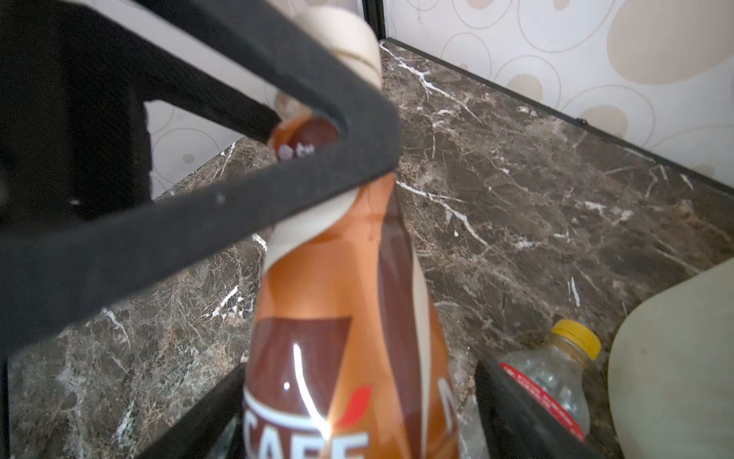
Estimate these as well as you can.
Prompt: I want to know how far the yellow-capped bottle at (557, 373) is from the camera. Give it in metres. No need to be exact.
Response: Close to 0.18 metres.

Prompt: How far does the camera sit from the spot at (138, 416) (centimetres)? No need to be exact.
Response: The depth is 25 centimetres.

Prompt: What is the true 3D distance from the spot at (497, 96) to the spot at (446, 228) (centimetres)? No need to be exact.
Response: Approximately 23 centimetres.

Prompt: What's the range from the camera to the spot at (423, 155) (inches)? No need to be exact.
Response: Approximately 14 inches.

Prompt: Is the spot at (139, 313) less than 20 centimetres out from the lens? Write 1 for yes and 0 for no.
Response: 0

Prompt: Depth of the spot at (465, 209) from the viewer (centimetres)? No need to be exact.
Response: 30 centimetres, roughly.

